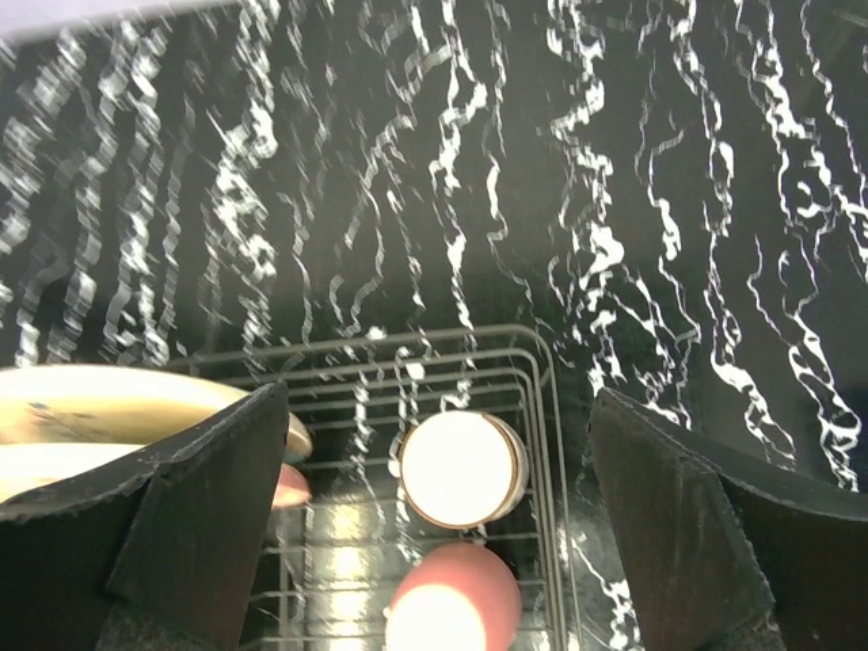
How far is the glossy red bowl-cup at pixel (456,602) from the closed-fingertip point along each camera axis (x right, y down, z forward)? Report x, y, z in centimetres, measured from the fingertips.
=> (1.0, 11.8, 11.9)
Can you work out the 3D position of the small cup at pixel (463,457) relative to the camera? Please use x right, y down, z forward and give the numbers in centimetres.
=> (1.4, 7.3, 30.7)
